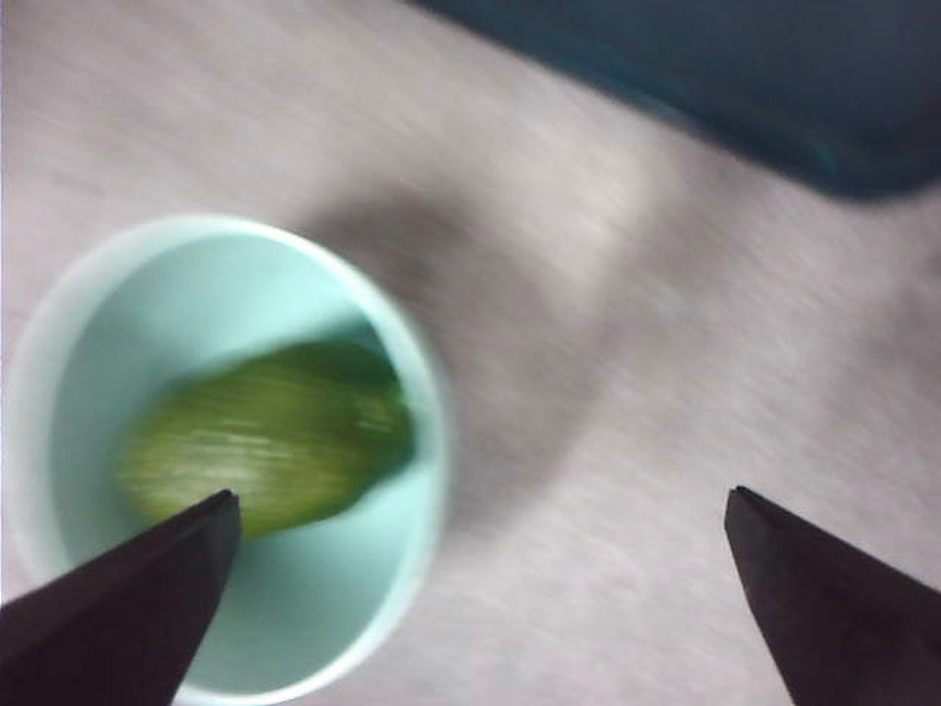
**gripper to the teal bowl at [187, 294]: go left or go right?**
Left!

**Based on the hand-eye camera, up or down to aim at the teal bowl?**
Up from the camera's view.

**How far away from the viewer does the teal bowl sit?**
Approximately 190 mm.

